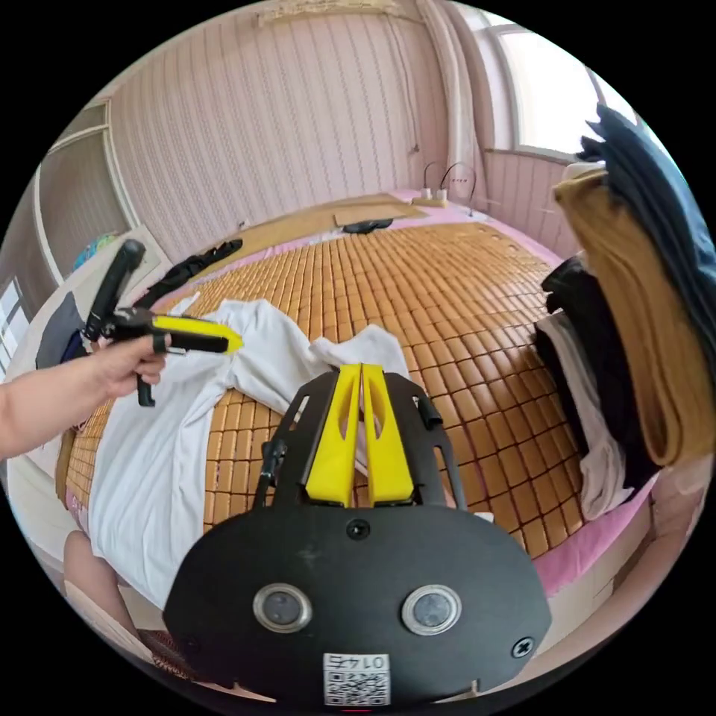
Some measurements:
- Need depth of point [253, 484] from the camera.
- about 17.6 centimetres
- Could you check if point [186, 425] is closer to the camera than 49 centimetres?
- yes
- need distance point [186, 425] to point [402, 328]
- about 33.1 centimetres
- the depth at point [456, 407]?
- about 19.5 centimetres
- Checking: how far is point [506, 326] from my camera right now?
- about 24.6 centimetres
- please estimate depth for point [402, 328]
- about 28.1 centimetres
